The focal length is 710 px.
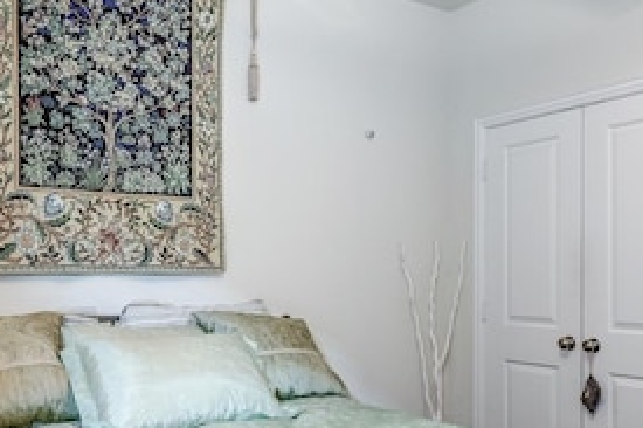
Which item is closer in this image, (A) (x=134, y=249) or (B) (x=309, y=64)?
(A) (x=134, y=249)

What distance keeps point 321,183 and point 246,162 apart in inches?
16.8

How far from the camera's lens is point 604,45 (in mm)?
3139

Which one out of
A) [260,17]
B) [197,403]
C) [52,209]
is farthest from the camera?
[260,17]

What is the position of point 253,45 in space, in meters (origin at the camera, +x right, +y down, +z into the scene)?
(-0.30, -0.76, 3.33)

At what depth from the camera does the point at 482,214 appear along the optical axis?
3771 mm

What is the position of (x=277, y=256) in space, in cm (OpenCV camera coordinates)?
(-20, 21, 332)

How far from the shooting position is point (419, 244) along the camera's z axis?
385 centimetres

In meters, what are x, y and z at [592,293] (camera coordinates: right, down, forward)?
(1.24, 0.36, 3.12)

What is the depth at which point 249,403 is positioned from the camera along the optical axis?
7.22 ft

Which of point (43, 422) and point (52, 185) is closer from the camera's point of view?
point (43, 422)

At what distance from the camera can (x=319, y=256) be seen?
3.46m

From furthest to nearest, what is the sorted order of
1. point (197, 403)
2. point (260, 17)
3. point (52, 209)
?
point (260, 17) > point (52, 209) > point (197, 403)

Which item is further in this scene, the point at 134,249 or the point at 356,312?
the point at 356,312

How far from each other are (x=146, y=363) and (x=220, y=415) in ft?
0.90

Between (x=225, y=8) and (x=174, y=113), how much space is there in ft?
1.89

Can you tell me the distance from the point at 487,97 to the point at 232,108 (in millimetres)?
1388

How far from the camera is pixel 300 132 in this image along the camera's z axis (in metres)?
3.45

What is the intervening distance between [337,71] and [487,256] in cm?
124

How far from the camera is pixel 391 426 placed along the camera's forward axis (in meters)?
2.15

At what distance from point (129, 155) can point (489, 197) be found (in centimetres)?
186

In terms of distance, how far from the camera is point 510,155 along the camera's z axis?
3.62 metres

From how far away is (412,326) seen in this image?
376 centimetres
